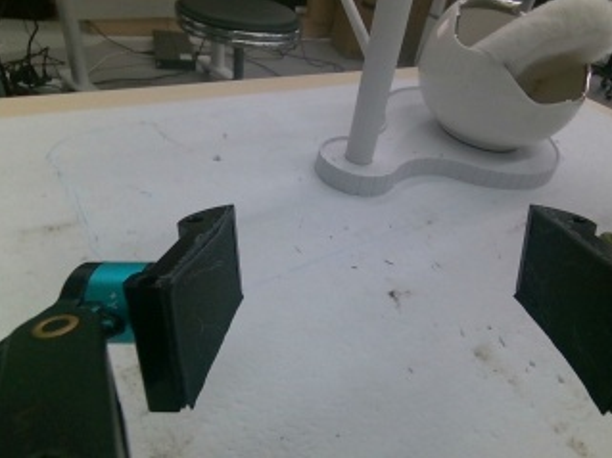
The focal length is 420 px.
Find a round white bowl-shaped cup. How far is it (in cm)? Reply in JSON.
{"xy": [497, 114], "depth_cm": 30.5}
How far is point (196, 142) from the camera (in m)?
0.296
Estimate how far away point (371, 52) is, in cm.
25.0
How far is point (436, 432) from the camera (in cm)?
16.4
